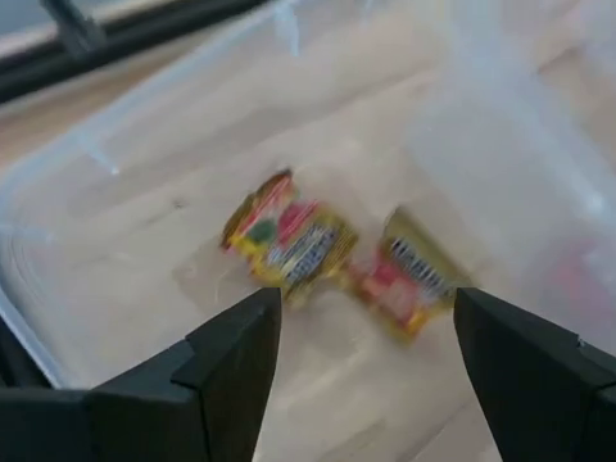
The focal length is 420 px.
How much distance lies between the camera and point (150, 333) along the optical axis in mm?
276

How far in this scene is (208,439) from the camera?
0.201 ft

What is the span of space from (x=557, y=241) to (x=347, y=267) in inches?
6.72

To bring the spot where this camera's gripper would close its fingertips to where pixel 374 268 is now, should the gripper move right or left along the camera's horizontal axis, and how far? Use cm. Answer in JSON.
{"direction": "right", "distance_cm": 2.8}

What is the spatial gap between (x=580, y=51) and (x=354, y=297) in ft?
0.96

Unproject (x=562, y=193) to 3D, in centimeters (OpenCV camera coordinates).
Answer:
(20.4, -3.0, 31.8)

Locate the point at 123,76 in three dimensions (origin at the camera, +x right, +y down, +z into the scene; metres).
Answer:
(-0.130, -0.109, 0.303)

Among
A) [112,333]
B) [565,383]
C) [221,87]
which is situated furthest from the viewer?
[221,87]

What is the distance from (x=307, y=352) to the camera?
0.923ft

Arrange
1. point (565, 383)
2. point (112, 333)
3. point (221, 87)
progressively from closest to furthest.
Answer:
point (565, 383) < point (112, 333) < point (221, 87)

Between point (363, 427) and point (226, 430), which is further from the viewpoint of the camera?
point (363, 427)

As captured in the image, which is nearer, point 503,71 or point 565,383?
point 565,383

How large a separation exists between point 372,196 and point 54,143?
0.22 m

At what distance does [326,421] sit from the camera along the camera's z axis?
0.28m

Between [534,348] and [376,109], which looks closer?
[534,348]

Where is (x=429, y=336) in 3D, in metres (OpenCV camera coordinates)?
(0.087, 0.075, 0.290)

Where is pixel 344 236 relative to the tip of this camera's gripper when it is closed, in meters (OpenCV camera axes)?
(0.007, -0.016, 0.169)

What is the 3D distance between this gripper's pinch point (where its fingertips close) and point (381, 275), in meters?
0.17

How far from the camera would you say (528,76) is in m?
0.33

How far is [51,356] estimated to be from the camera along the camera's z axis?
0.27 meters

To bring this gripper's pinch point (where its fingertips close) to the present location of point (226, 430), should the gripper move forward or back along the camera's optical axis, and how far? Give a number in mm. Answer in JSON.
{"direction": "back", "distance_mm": 40}

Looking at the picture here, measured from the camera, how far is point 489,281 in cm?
30.0

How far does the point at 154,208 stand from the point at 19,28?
0.15 m

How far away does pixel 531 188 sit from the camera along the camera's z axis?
1.038 feet

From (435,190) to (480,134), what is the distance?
0.06 metres

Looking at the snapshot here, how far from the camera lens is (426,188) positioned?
30.9cm

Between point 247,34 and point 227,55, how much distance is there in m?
0.02
